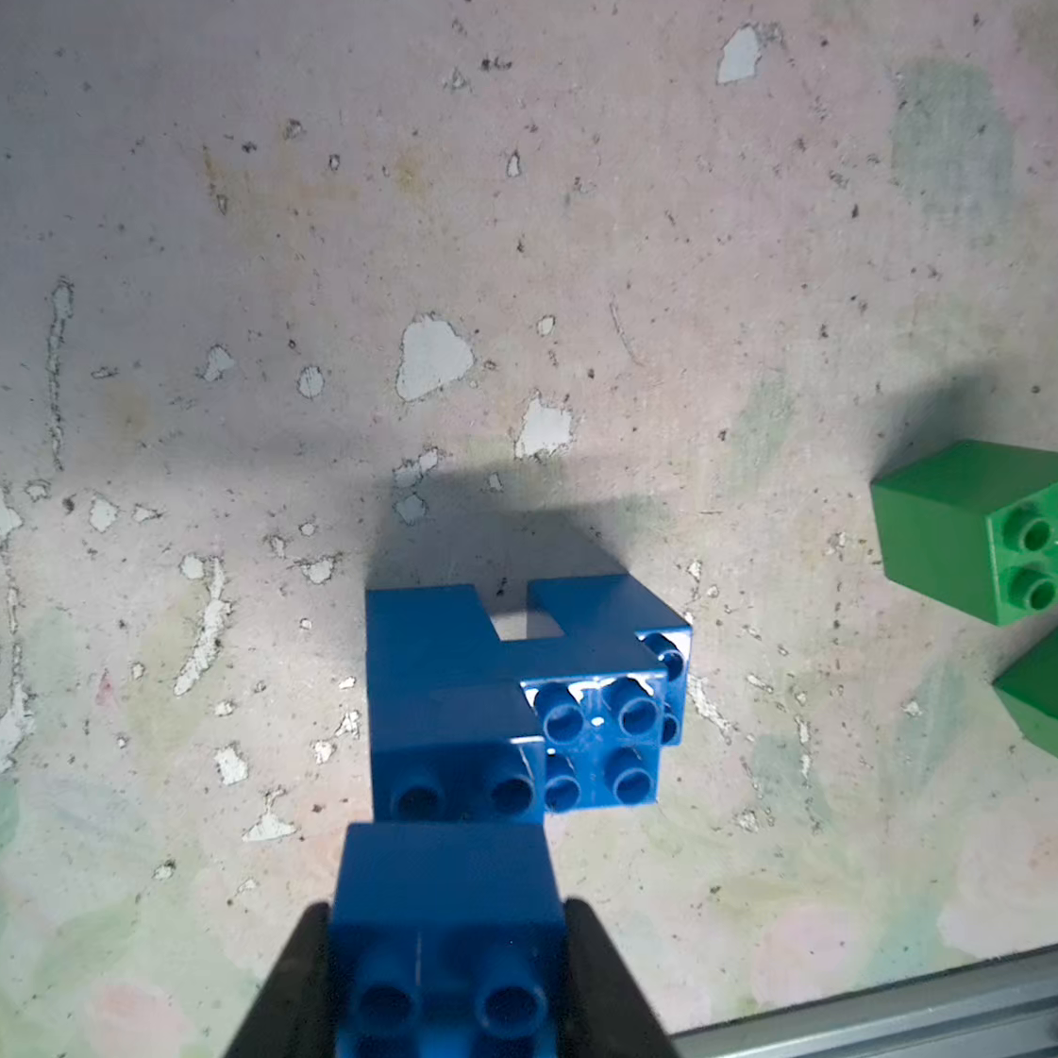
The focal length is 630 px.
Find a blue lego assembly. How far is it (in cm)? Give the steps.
Position in the image: (445, 924)
Endpoints: (329, 949), (563, 949)
Apparent span = 563 - 329 = 234 px
Actual span: about 3.0 cm
Depth = focal length * actual span / apparent span = 630 * 3.0 / 234 = 8.1 cm
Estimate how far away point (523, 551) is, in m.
0.18
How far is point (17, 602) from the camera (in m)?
0.17
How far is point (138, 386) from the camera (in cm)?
15.7
